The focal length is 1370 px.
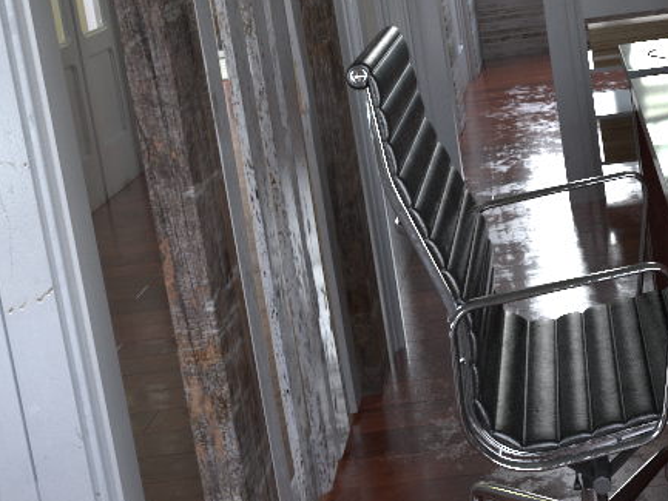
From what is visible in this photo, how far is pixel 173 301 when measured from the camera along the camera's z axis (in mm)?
2140

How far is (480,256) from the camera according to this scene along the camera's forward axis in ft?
7.56

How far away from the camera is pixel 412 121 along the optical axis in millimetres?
2263

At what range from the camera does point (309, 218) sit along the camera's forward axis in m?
3.09

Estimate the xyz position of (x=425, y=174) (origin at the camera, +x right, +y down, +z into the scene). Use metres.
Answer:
(0.15, -0.12, 2.22)

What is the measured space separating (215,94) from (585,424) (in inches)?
34.0

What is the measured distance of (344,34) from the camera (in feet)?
11.6

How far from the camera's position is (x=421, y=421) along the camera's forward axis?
10.9ft

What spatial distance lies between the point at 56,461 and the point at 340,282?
996mm

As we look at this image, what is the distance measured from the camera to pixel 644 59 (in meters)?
3.35

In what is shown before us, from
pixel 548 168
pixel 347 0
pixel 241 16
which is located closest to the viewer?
pixel 241 16

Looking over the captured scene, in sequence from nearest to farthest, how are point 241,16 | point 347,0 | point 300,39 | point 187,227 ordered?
point 187,227
point 241,16
point 300,39
point 347,0

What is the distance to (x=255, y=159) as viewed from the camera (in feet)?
8.71

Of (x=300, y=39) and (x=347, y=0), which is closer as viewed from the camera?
(x=300, y=39)

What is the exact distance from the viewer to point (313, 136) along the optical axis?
3.23m

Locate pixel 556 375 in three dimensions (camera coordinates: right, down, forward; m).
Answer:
(0.37, 0.21, 2.31)

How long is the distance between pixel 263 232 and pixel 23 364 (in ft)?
1.59

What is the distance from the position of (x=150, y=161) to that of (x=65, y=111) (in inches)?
17.6

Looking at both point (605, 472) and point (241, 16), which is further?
point (241, 16)

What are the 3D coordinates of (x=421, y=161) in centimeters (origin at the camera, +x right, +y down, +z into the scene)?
(14, -14, 222)

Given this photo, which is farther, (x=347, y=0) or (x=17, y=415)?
(x=347, y=0)

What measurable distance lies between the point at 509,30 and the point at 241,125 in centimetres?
615

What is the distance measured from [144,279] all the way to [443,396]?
69.9 inches
